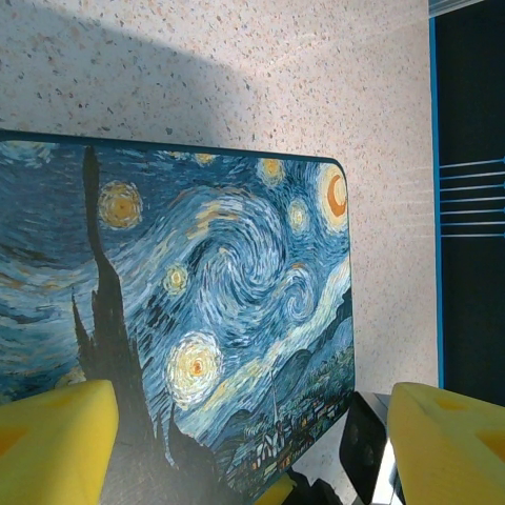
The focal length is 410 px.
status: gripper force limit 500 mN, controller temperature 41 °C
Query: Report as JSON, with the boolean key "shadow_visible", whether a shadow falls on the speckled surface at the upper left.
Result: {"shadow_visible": true}
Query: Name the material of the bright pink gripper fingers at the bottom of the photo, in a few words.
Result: They're yellow, not pink; material unclear.
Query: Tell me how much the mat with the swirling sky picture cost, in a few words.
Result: Can't tell from the photo.
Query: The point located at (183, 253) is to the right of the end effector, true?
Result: Nope.
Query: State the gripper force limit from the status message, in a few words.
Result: 500 mN
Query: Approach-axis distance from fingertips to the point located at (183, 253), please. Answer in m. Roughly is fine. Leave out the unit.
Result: 0.04
